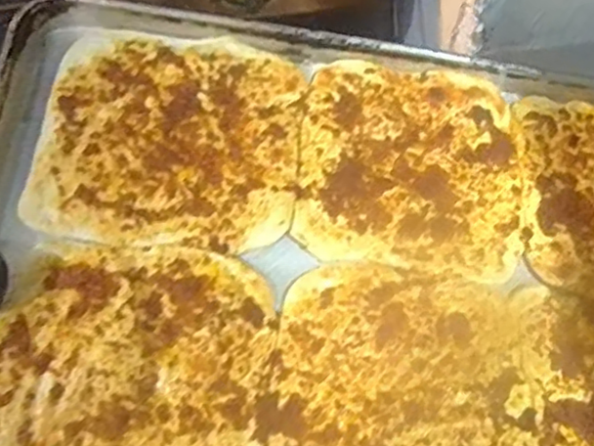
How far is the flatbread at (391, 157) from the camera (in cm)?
53.4
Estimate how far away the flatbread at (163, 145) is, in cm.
49.7
